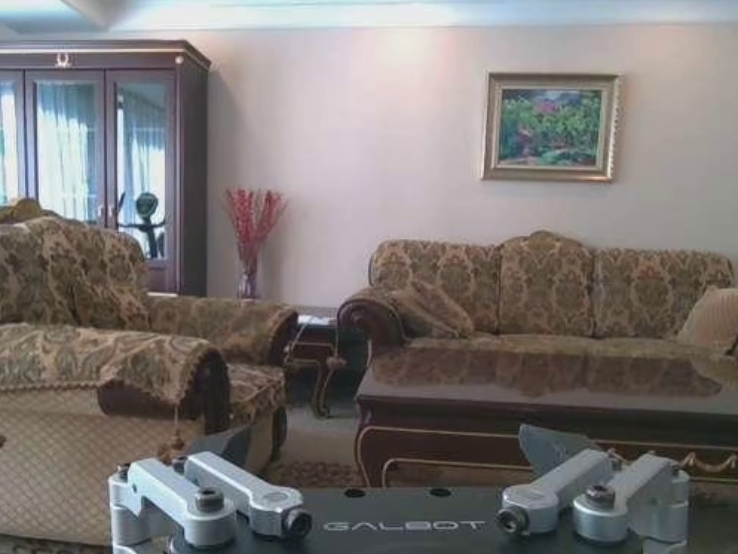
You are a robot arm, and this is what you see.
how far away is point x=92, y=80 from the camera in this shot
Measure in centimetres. Somewhere near 345.2 cm.
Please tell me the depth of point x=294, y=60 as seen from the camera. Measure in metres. I'd estimate 3.760 m.
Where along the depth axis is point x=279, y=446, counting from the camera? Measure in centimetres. Close to 246.0 cm.
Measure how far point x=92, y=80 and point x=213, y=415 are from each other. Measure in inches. I get 105.0 in.
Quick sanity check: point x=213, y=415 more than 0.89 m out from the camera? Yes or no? Yes
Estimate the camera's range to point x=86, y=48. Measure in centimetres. About 341.6 cm.
